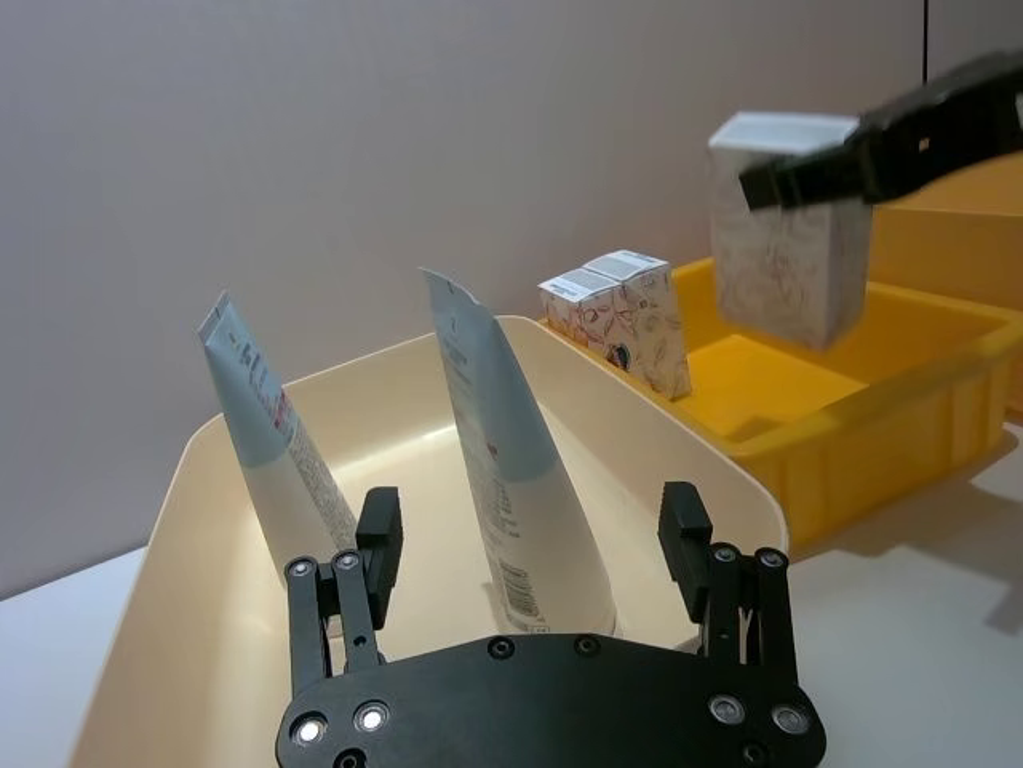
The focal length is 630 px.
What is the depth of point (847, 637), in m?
0.255
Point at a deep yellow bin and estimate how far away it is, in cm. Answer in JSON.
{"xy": [843, 428], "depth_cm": 26.6}
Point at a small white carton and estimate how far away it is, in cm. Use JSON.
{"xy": [644, 276], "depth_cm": 40.4}
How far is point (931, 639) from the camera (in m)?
0.245
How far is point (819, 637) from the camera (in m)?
0.258
